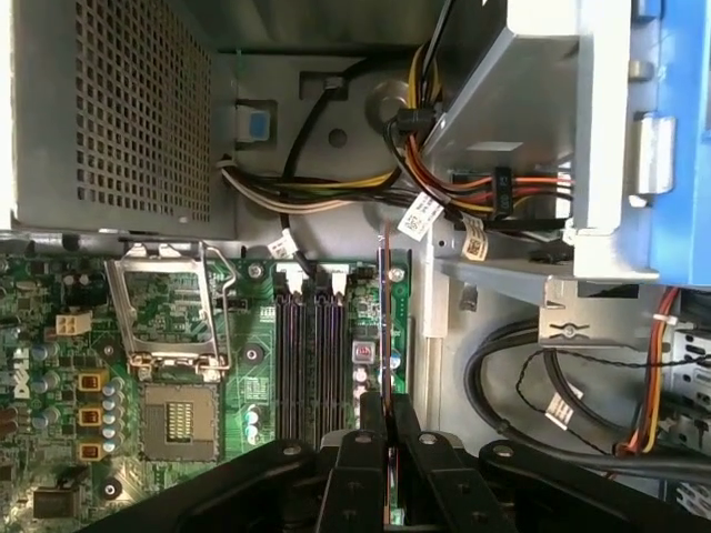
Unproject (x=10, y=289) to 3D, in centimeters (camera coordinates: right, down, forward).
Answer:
(-18.0, 0.9, 22.7)

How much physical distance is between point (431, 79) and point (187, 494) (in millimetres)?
174

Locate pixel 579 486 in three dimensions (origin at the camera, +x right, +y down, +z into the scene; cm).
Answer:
(4.6, 4.4, 8.9)

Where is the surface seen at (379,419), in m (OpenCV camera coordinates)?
(0.007, 0.047, 0.140)

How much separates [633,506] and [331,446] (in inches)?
2.70

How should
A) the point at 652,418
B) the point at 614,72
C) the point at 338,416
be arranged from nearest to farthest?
the point at 614,72, the point at 652,418, the point at 338,416

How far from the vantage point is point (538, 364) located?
244mm

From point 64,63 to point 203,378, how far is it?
16.8 centimetres

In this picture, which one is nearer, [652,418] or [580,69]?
[580,69]

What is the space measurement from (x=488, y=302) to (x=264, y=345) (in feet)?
0.402

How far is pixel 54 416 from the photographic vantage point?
0.229 metres

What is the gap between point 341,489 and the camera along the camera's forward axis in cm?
8.9

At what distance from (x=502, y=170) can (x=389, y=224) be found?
0.064 meters

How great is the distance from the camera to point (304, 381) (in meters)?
0.225

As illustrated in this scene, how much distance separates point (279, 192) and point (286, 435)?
12.4 centimetres

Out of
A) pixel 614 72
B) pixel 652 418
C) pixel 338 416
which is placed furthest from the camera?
pixel 338 416

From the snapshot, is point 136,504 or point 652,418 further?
point 652,418

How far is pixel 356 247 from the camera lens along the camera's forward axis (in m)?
0.235

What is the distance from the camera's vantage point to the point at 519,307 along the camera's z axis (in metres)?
0.241

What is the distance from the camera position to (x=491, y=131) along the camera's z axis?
145mm

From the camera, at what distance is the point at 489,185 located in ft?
0.667

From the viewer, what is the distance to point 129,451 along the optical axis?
0.758 ft

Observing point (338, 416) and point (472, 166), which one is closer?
point (472, 166)
